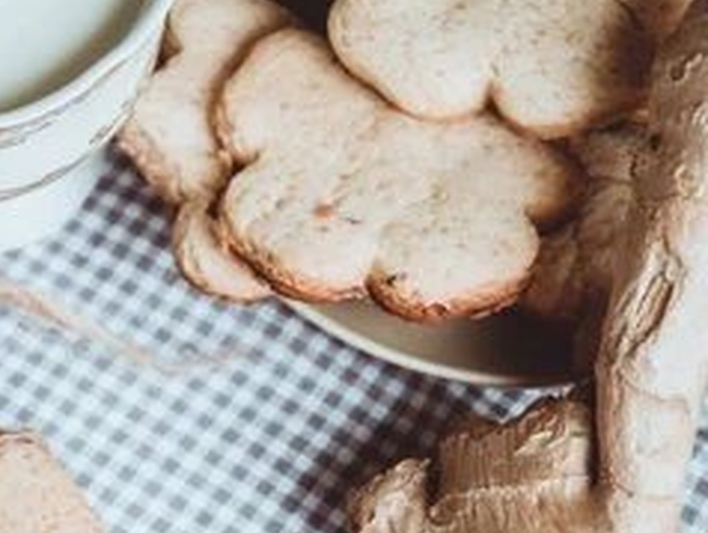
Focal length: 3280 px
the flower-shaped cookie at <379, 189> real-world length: 6 cm
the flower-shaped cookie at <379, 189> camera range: 56 cm
